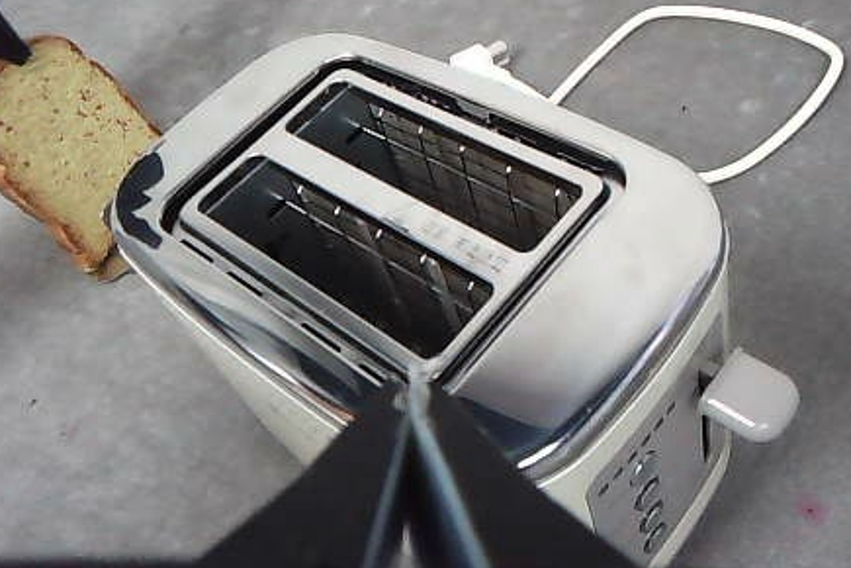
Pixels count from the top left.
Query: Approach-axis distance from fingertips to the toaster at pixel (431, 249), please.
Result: Approx. 18.2 centimetres.
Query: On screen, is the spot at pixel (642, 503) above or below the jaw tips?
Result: Below.
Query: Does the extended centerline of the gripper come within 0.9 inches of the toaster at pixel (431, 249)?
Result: No.
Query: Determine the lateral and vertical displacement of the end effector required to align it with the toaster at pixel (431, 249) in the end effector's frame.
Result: Right 0.2 centimetres, then down 5.3 centimetres.
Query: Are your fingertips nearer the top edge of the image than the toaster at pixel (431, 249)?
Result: No.
